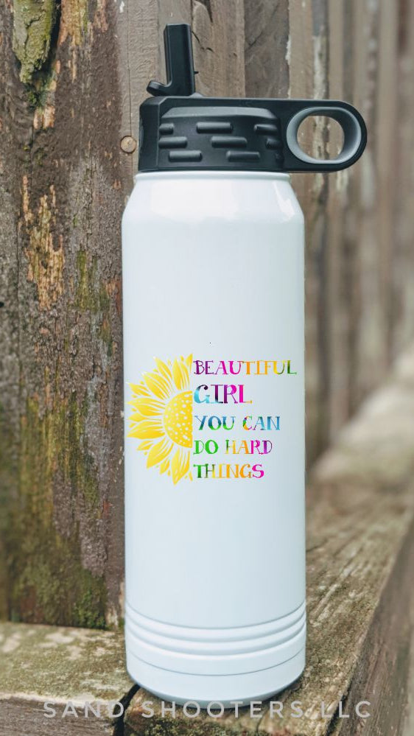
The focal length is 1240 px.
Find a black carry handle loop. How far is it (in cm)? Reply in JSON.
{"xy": [348, 128], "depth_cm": 56.9}
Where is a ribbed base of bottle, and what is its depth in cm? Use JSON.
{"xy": [215, 658], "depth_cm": 54.3}
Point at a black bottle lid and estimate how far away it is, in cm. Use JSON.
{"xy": [231, 125], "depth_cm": 53.2}
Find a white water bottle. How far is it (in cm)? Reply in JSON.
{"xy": [215, 390], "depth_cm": 53.8}
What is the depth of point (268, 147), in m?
0.543
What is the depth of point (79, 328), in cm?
61.6
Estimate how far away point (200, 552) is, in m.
0.543
